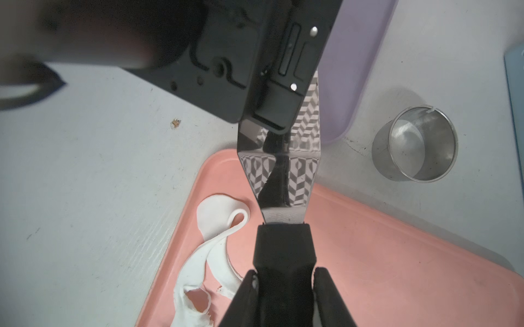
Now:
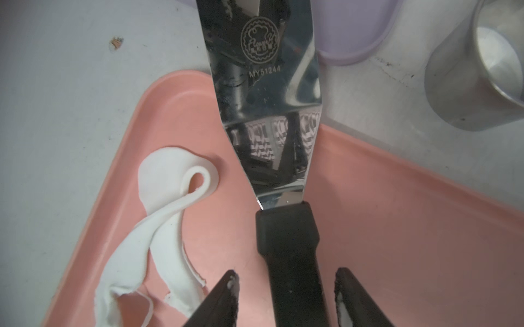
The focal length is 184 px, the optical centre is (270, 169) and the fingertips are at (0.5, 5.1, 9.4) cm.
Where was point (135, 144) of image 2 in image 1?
[196, 193]
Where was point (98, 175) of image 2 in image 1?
[168, 214]
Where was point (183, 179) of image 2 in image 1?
[230, 217]
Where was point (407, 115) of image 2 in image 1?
[362, 171]
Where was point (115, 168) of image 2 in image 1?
[184, 210]
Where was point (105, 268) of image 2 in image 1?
[179, 275]
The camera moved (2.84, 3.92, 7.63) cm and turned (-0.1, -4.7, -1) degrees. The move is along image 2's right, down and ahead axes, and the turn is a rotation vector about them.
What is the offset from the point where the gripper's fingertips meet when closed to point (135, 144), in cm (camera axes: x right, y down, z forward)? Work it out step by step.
In image 1: (196, 193)
Lens distortion: small
Corrected for the turn = (196, 193) rotated by (0.1, 4.7, 1) degrees = (213, 191)
Shift in x = 213 - 135 = 78 px
Pixels from centre = 213 - 270 = -57 px
Depth = (focal length * move right - pixels from centre * move ahead) / shift = (184 * 2.84 - (-57) * 7.63) / 78 = (522.56 - (-434.91)) / 78 = 957.47 / 78 = 12.3 cm
Right of the camera = (x - centre x) * depth / focal length = (135 - 270) * 12.3 / 184 = -9.0 cm
Down from the camera = (y - centre y) * depth / focal length = (144 - 169) * 12.3 / 184 = -1.7 cm
Offset = (right, down, depth) - fingertips = (-9.0, -1.7, 12.3) - (0.5, 5.1, 9.4) = (-9.5, -6.8, 2.9) cm
Between the fingers? no
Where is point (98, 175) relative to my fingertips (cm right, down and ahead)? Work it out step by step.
In image 1: (168, 214)
Lens distortion: small
Corrected for the turn = (168, 214) rotated by (0.1, 4.7, 1) degrees = (186, 210)
Shift in x = 186 - 98 = 88 px
Pixels from centre = 186 - 270 = -84 px
Depth = (focal length * move right - pixels from centre * move ahead) / shift = (184 * 2.84 - (-84) * 7.63) / 88 = (522.56 - (-640.92)) / 88 = 1163.48 / 88 = 13.2 cm
Right of the camera: about -12.5 cm
Down from the camera: about 0.4 cm
Offset = (right, down, depth) - fingertips = (-12.5, 0.4, 13.2) - (0.5, 5.1, 9.4) = (-13.0, -4.7, 3.8) cm
Between the fingers? no
